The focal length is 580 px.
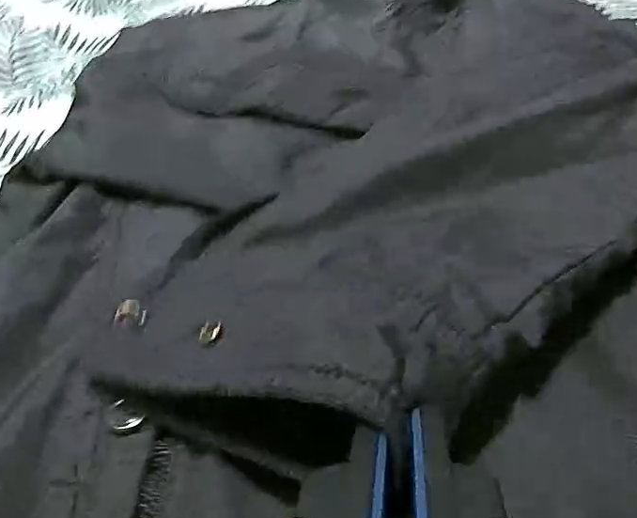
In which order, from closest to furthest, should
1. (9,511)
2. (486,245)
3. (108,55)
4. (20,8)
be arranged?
(9,511), (486,245), (108,55), (20,8)

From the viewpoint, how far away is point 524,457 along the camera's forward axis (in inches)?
5.88

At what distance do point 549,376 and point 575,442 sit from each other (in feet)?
0.09

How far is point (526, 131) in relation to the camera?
10.04 inches

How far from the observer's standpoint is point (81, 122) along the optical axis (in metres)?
0.31

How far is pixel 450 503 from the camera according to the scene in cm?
8.8

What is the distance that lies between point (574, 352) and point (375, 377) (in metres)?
0.08

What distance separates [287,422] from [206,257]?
0.09 meters

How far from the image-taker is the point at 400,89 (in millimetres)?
345

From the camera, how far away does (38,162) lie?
28.8 centimetres

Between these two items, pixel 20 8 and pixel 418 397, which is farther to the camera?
pixel 20 8

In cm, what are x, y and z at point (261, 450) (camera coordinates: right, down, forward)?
(-1.6, 5.0, 14.8)

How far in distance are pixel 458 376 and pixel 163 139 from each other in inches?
8.55

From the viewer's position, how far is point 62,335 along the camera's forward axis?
204 mm

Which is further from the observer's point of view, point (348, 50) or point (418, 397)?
point (348, 50)

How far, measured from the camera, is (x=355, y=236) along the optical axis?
0.707ft

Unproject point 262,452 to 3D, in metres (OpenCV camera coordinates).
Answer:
(-0.016, 0.050, 0.147)

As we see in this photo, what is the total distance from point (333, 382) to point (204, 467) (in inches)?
1.72

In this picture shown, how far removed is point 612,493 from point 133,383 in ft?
0.47

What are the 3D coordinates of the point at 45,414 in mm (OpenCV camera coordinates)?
(-89, 48, 169)

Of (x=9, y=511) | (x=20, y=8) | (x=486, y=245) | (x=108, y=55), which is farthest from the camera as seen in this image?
(x=20, y=8)

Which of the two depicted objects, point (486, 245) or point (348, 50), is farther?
point (348, 50)

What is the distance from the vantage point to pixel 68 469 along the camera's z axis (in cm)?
15.2
